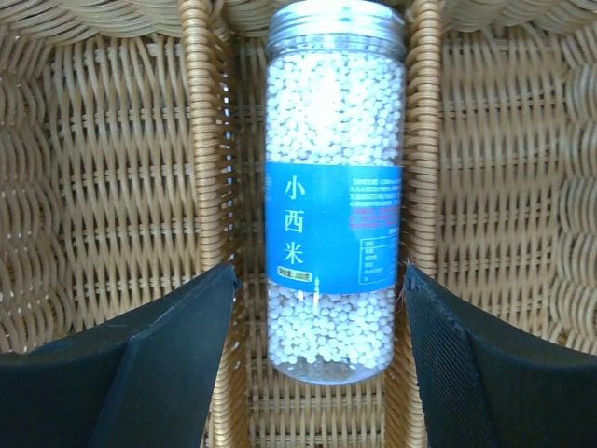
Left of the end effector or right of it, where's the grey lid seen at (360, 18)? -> Right
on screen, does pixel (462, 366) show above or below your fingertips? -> Below
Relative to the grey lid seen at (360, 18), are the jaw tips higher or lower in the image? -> Lower
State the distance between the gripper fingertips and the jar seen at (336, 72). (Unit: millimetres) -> 76 mm
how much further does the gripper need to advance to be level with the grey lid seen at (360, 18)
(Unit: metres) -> 0.071 m
